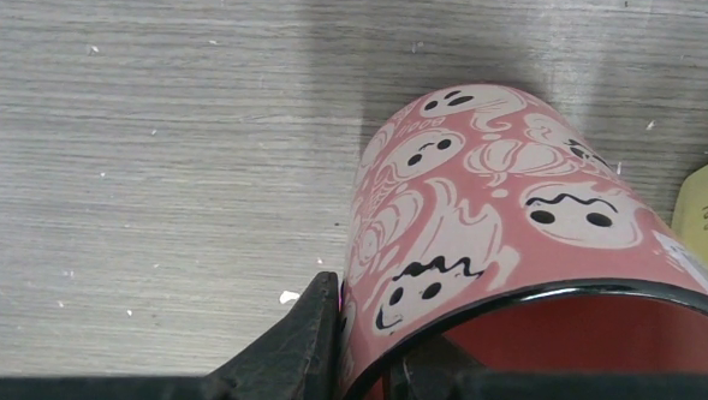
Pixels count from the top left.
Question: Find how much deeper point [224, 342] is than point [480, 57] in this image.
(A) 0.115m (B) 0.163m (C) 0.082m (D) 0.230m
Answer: C

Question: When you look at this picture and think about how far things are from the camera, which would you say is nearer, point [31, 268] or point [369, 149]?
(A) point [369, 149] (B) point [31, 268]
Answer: A

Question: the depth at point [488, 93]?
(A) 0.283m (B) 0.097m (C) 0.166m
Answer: C

